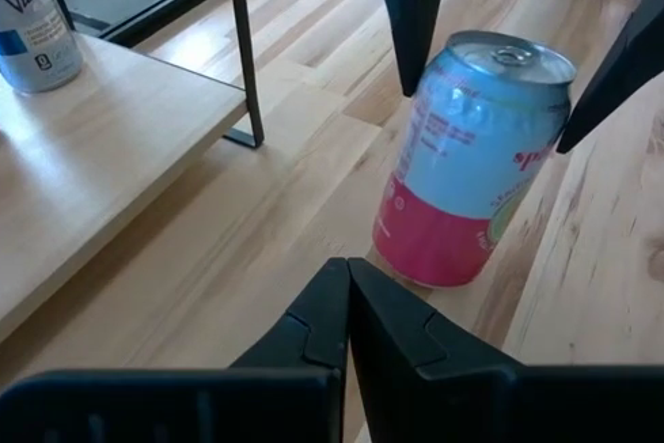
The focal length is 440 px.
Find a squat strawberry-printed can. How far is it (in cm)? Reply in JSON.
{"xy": [490, 109], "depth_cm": 16.9}
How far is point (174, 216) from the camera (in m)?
0.30
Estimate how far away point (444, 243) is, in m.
0.21
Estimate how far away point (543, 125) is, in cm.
17.1
